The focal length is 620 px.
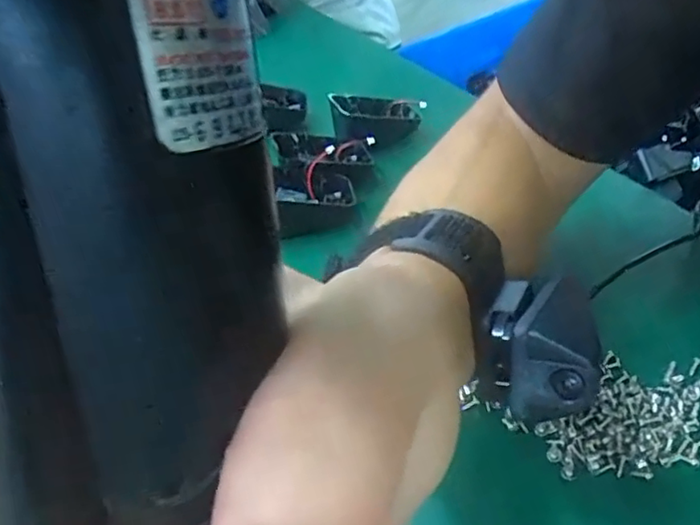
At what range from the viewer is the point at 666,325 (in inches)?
12.16

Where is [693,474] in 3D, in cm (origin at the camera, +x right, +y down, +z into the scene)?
(14.6, 9.0, 24.5)

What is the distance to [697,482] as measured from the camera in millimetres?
243

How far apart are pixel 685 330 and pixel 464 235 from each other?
16.7 cm

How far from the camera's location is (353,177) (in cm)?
45.1

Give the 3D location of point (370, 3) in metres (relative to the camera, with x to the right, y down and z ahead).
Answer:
(0.037, -0.426, 1.025)

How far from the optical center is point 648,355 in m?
0.294

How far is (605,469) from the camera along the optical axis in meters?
0.252

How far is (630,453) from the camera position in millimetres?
253

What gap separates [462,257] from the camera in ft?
0.685

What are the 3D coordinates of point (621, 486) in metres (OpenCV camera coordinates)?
(0.115, 0.095, 0.247)

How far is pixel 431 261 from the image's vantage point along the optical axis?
0.679 feet

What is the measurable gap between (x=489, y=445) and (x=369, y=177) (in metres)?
0.247

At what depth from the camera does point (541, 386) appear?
0.191 metres

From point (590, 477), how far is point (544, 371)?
9.3cm

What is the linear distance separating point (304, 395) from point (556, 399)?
0.453ft
